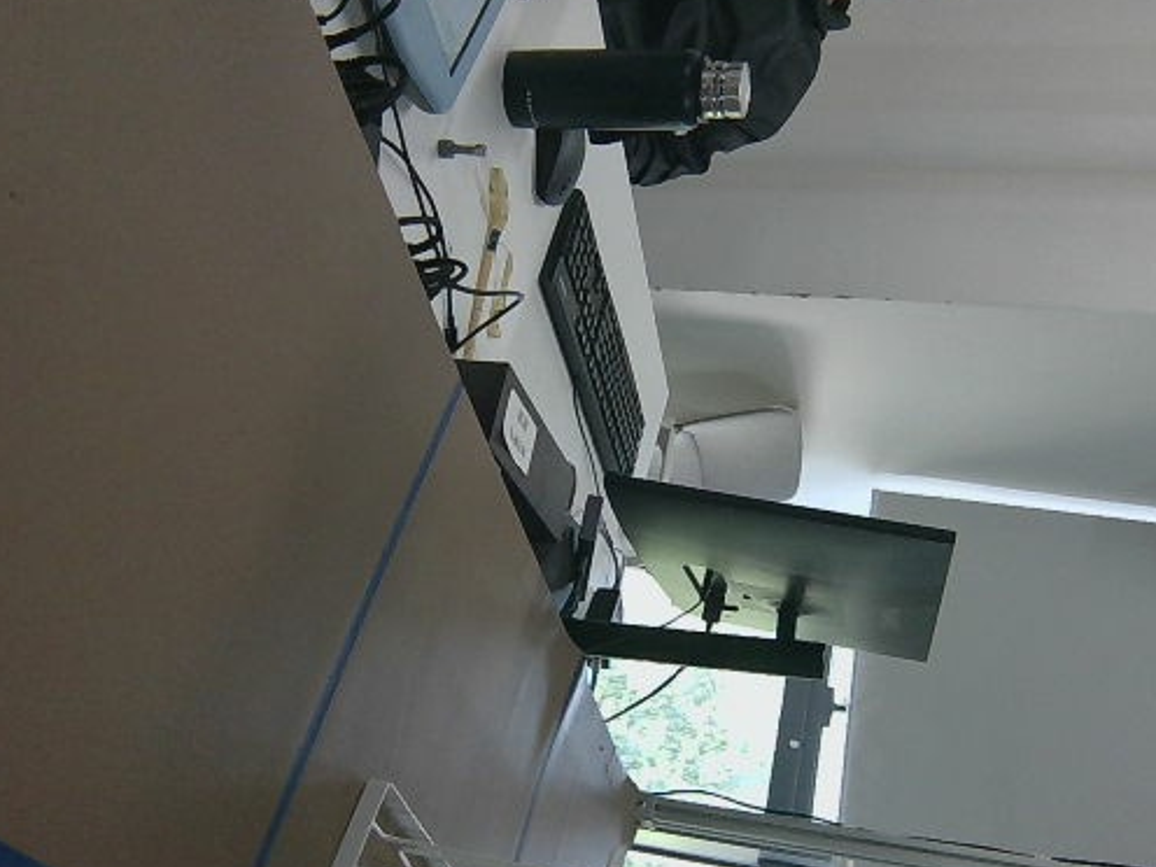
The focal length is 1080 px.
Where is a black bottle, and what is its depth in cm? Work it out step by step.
Pixel: (609, 92)
Opposite edges: (504, 89), (749, 89)
Size in the image = 749 − 504 = 245 px
True size ≈ 22.9 cm
Depth = focal length × true size / size in the image = 1080 × 22.9 / 245 = 100.9 cm
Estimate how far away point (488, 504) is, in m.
0.825
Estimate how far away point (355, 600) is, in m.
0.643
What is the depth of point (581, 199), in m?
1.224
